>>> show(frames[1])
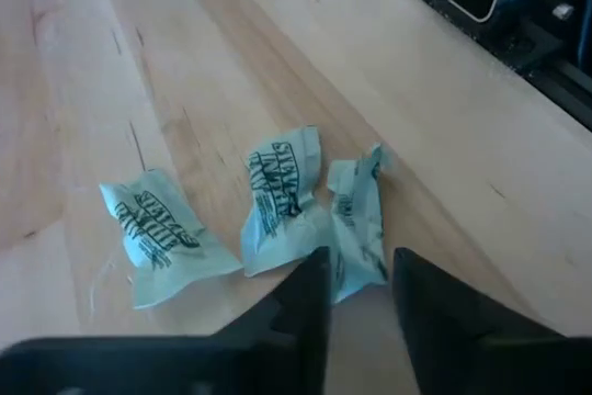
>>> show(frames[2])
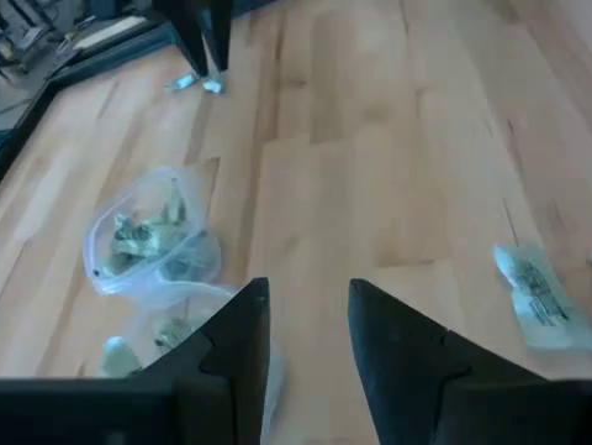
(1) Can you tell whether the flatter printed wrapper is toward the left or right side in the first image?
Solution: left
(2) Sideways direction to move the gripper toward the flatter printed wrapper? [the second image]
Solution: right
